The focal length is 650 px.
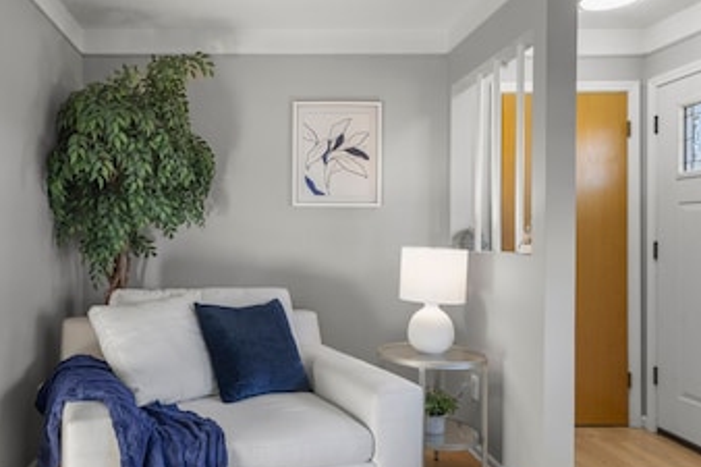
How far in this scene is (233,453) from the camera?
7.69 ft

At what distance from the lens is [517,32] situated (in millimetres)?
3123

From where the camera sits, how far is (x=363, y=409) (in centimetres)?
268

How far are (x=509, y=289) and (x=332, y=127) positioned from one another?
1429 millimetres

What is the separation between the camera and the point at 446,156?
13.1 ft

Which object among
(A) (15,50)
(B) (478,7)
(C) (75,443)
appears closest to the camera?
(C) (75,443)

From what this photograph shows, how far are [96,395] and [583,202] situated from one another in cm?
310

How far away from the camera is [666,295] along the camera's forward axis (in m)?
4.05

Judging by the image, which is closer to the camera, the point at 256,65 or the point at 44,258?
the point at 44,258

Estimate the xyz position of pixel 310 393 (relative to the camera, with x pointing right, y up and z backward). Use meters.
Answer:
(-0.20, -0.75, -3.04)

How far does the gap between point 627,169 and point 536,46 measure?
158 centimetres

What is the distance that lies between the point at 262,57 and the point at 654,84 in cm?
228

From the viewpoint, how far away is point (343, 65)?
12.9 feet

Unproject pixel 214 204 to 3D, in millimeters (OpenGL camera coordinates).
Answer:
(-821, 173, -3787)

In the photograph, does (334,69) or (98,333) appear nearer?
(98,333)

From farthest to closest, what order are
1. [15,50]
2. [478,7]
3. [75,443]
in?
[478,7]
[15,50]
[75,443]

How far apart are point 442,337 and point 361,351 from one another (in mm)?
886

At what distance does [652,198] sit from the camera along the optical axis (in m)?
4.14

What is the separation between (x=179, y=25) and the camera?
3674 millimetres

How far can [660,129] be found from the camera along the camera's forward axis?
4105mm

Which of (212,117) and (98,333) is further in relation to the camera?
(212,117)

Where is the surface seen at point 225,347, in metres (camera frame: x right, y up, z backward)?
(-0.58, -0.52, -2.88)

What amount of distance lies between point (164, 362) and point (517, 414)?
5.20ft
